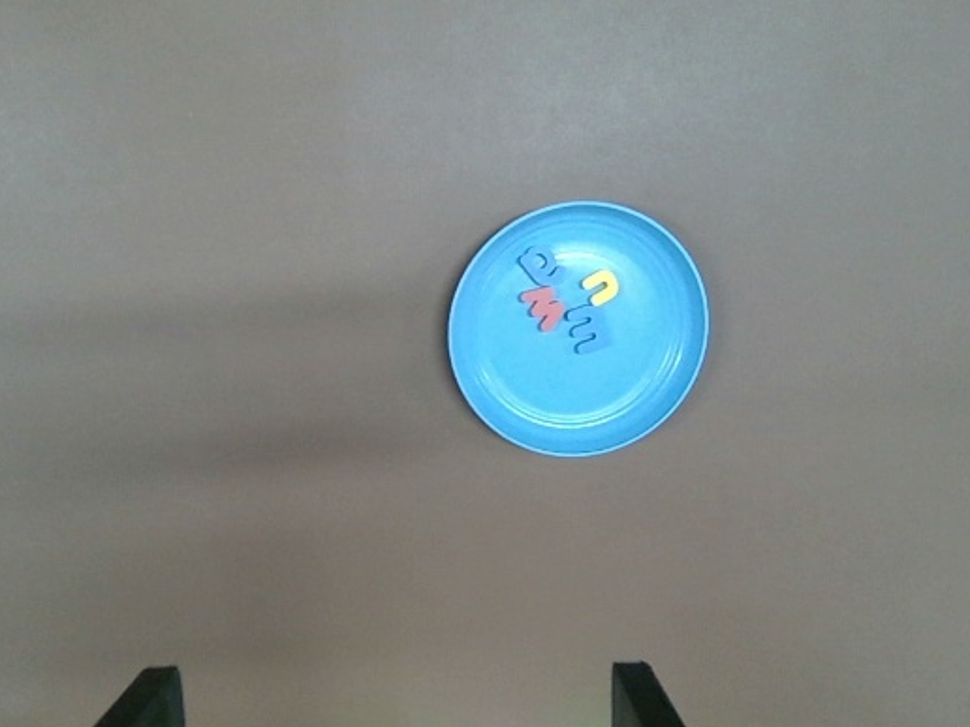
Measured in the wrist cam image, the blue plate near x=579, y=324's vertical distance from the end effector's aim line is 8.0 cm up.
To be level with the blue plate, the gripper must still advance 41.4 cm.
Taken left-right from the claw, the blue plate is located 11.8 cm to the right.
